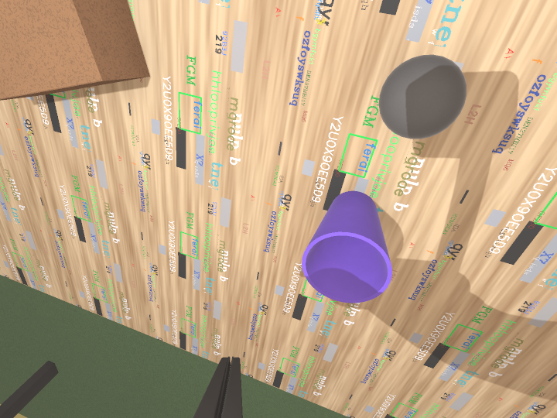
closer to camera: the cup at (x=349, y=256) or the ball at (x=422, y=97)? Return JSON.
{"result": "ball"}

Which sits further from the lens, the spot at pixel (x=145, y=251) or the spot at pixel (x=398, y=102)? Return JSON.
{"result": "spot at pixel (x=145, y=251)"}

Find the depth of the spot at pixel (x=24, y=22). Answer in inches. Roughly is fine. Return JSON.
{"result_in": 9}

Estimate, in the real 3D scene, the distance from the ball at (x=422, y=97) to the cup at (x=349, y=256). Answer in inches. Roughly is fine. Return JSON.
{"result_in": 6}

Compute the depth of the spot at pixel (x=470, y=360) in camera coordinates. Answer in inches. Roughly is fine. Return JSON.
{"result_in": 13}

